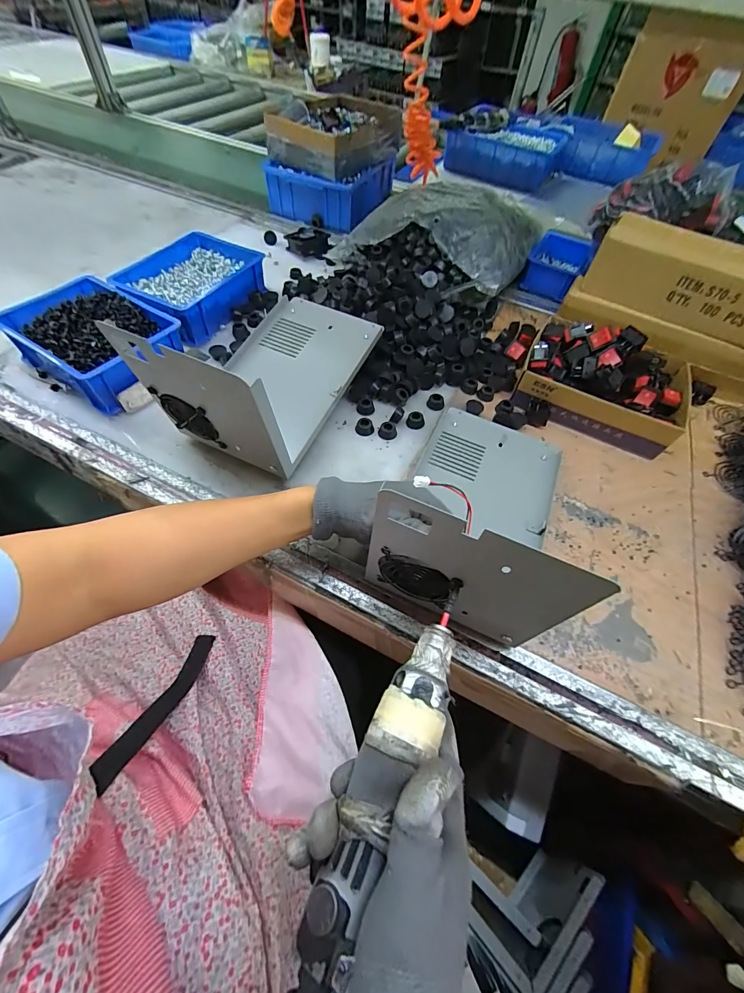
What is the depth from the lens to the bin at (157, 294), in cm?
60.3
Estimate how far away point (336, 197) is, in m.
0.789
